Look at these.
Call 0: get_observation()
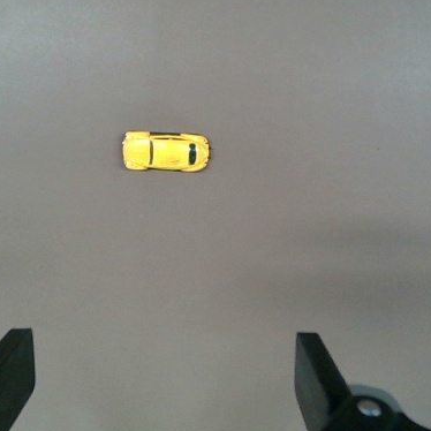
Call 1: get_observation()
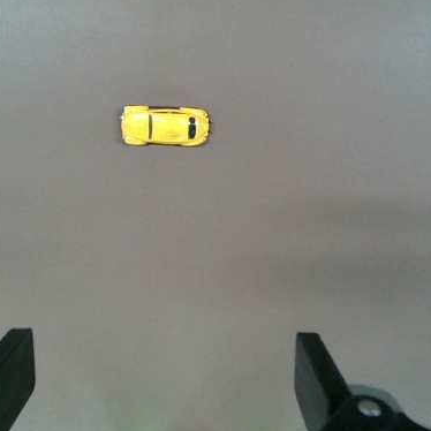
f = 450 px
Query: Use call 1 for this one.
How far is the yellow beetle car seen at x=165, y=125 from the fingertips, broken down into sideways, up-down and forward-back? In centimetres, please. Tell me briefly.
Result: 2.3 centimeters to the left, 7.9 centimeters up and 37.0 centimeters forward.
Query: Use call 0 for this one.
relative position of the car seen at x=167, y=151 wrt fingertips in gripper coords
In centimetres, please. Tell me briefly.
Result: The fingertips need to go 2.1 centimeters to the left, 5.0 centimeters up and 37.6 centimeters forward.
